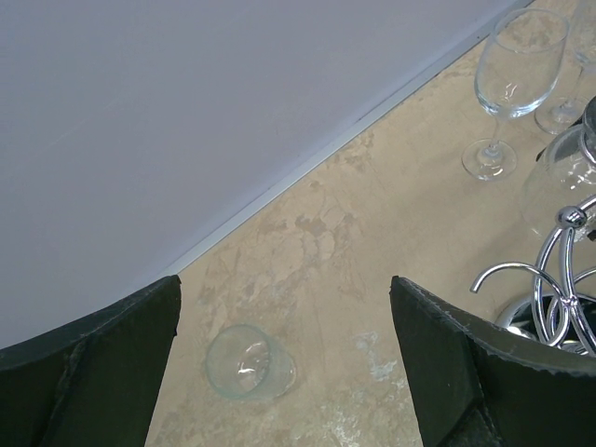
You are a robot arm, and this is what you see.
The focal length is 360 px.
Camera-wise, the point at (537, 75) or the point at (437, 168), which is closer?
The point at (537, 75).
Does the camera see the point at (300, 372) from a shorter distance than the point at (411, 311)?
No.
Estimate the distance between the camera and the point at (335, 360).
42.8cm.
